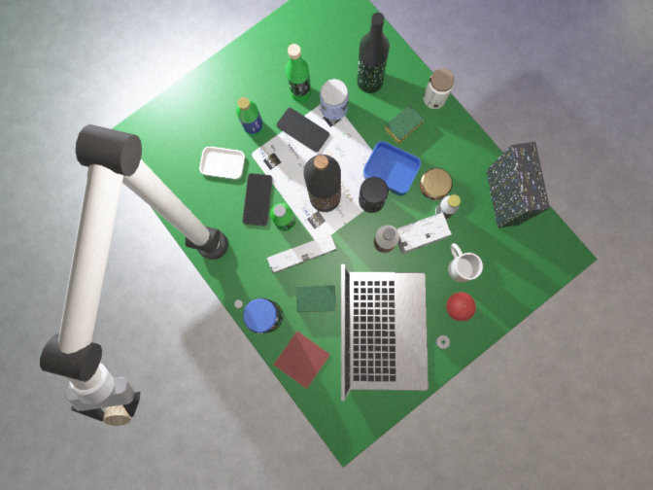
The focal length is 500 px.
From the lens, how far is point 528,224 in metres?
1.367

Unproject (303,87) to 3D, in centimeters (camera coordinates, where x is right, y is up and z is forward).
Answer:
(-6.2, 42.5, 135.4)

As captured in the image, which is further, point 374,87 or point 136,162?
point 374,87

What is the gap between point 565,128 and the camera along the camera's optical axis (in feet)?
6.718

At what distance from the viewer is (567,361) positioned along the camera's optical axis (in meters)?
1.907

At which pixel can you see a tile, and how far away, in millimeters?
[301, 359], 1323 millimeters

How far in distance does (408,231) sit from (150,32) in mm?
1572

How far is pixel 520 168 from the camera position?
46.45 inches

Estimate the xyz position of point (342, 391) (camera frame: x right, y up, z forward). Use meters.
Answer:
(0.036, -0.328, 1.121)

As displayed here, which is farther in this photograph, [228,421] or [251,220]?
[228,421]

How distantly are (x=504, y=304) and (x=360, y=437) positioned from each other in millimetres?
517

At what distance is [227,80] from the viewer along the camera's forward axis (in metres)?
1.455

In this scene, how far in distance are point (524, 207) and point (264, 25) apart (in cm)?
90.8

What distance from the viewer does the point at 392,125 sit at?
4.546ft

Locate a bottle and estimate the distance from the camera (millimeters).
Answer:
(323,182), 1135 millimeters

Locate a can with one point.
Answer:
[373, 194]

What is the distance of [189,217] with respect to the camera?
3.509 feet

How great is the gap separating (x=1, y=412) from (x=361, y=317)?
60.92 inches

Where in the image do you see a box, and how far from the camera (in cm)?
(517, 186), 118.7 cm

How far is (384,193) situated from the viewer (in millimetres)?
1278
